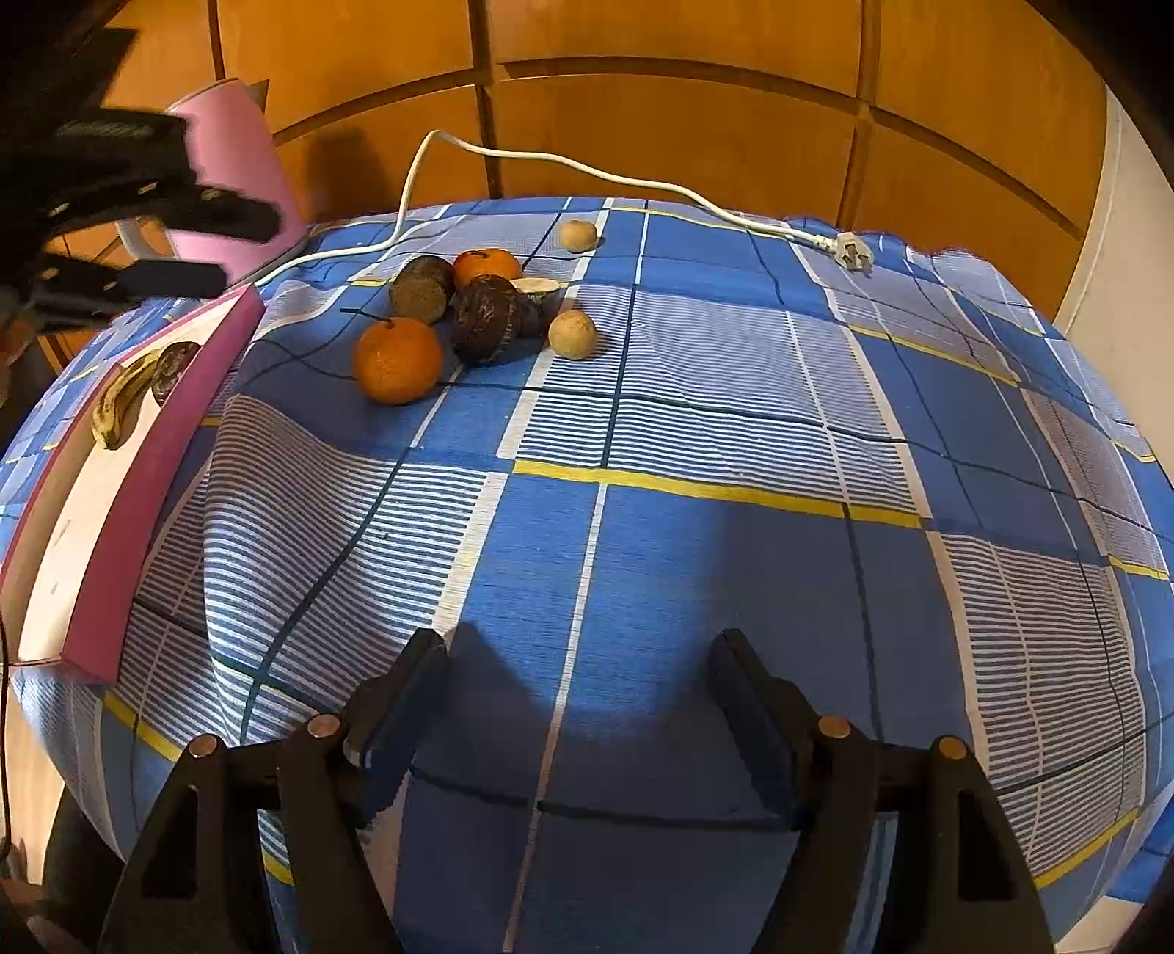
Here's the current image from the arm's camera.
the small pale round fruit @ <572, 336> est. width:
0.02 meters
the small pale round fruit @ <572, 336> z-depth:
0.19 meters
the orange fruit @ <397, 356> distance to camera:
0.17 meters
